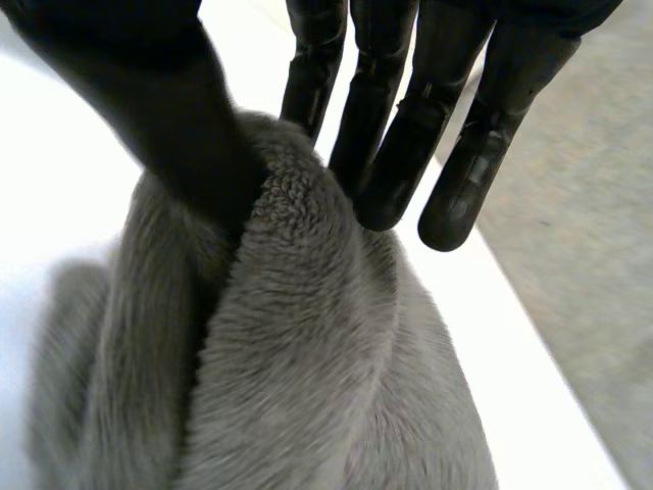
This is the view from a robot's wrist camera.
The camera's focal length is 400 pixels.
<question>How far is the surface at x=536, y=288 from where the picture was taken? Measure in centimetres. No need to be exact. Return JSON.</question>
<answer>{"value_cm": 64}</answer>
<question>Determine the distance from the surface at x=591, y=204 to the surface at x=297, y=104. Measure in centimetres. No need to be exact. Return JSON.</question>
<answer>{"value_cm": 63}</answer>
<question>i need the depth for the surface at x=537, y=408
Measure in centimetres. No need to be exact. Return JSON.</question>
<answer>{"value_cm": 45}</answer>
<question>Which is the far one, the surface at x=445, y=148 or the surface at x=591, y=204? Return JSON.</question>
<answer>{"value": "surface at x=445, y=148"}</answer>
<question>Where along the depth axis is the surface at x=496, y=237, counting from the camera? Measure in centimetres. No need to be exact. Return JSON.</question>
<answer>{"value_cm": 71}</answer>
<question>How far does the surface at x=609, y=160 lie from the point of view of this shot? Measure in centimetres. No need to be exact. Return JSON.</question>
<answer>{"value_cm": 61}</answer>
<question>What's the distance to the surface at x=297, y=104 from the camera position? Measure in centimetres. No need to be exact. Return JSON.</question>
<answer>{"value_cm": 15}</answer>
